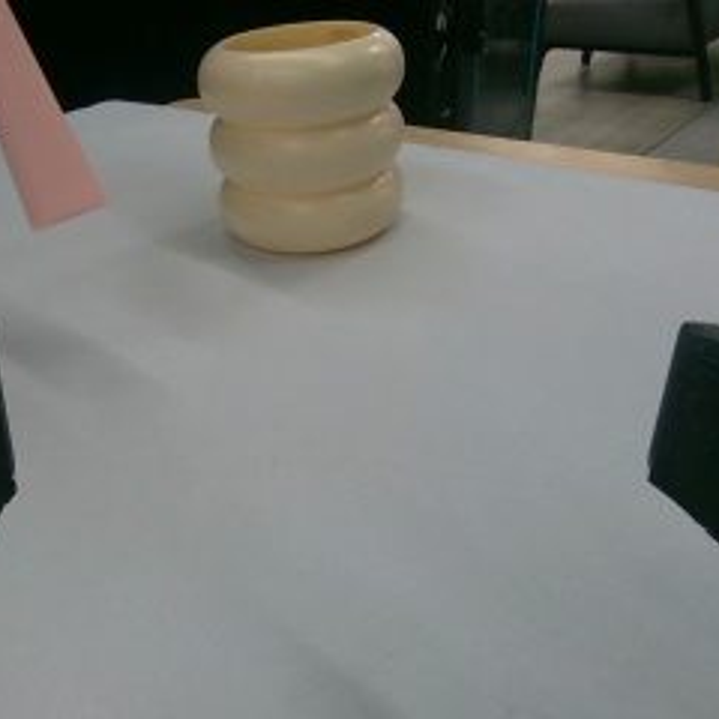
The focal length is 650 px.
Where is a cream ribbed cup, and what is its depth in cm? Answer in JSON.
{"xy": [301, 82], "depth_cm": 28.9}
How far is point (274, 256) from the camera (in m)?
0.35
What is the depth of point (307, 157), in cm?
31.0
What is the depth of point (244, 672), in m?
0.16
